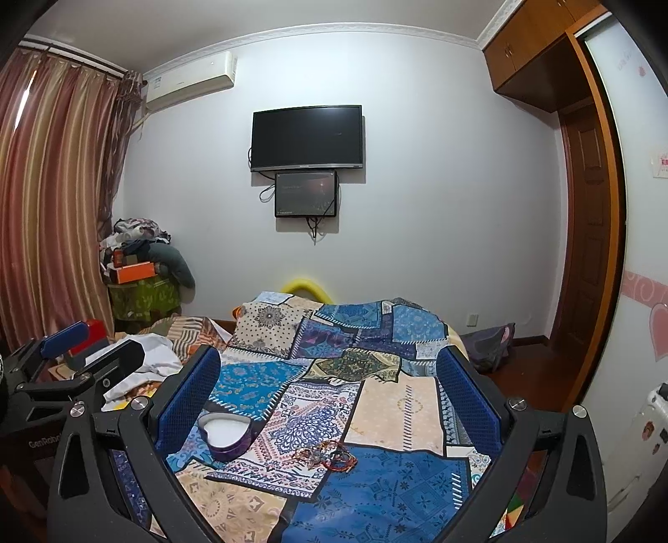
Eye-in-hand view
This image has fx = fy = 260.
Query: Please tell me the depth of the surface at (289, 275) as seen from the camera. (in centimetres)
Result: The depth is 174.9 centimetres.
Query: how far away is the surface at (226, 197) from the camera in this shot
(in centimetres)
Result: 167.2 centimetres or so.
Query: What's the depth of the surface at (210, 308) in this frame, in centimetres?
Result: It's 186.7 centimetres away.
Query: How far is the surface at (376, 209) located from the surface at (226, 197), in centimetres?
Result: I get 104.1 centimetres.
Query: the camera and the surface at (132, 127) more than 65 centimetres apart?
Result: Yes.
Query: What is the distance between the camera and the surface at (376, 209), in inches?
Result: Its depth is about 62.6 inches.
